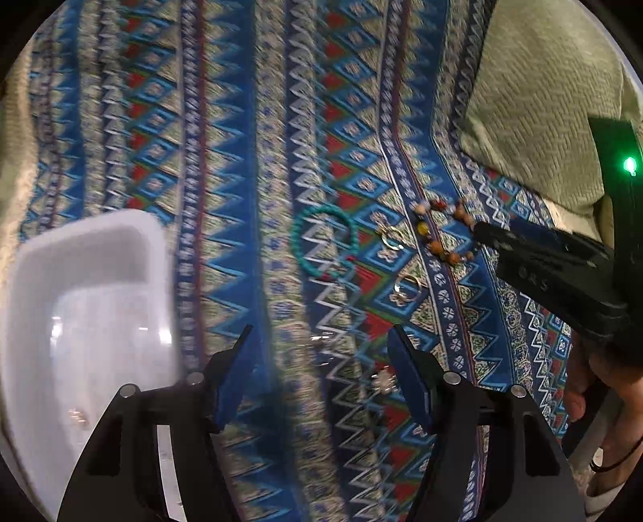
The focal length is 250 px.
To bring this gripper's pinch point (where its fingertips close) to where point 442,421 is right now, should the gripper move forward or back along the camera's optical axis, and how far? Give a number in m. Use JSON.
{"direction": "back", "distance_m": 0.075}

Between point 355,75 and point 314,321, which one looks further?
point 355,75

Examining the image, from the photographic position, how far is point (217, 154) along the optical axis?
0.203 meters

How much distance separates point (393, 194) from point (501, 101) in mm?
189

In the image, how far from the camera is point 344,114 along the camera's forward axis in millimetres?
218

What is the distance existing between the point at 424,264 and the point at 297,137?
0.167 metres

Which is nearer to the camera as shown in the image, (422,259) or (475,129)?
(422,259)

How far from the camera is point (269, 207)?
20.0cm

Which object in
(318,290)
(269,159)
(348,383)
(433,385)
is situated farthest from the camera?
(269,159)

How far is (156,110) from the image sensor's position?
0.167m

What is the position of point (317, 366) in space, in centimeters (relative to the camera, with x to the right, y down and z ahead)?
(-0.2, 6.9, 16.1)

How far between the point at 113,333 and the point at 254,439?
143 mm

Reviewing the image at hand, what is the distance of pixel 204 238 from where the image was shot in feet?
0.615

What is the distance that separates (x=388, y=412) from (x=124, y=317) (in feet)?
0.722

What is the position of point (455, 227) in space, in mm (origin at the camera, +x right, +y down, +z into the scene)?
(128, -37, 207)

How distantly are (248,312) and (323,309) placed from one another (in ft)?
0.177

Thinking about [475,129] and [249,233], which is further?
[475,129]

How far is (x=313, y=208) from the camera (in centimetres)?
20.1

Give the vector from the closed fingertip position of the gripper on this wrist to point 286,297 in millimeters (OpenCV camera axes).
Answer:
(-24, -13, 45)

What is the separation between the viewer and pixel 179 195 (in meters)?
0.195

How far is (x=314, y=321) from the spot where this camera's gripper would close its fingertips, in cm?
4.2

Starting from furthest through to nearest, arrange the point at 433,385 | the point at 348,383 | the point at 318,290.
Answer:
the point at 318,290
the point at 348,383
the point at 433,385

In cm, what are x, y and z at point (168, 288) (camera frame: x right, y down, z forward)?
(-7.9, 1.1, 11.1)

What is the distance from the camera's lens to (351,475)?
0.130 m

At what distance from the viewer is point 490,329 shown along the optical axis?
0.575ft

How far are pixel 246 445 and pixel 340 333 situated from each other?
0.357ft

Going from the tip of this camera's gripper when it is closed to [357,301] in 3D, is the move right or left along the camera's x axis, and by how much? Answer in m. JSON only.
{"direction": "right", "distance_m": 0.027}
